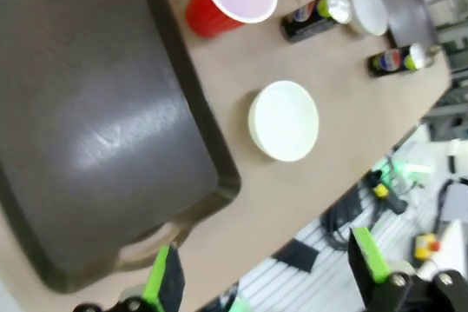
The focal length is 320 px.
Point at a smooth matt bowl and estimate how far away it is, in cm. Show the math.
Location: (283, 120)
Endpoints: (283, 81), (283, 161)
Size in pixels = 161 - 81 = 80 px
Actual size ≈ 11.0 cm
Depth = focal length · actual size / size in pixels = 320 · 11.0 / 80 = 44.0 cm
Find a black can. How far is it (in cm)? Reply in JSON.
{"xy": [328, 11], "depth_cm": 41.2}
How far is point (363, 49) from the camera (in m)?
0.627
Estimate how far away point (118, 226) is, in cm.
34.3
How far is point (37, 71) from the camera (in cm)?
30.5
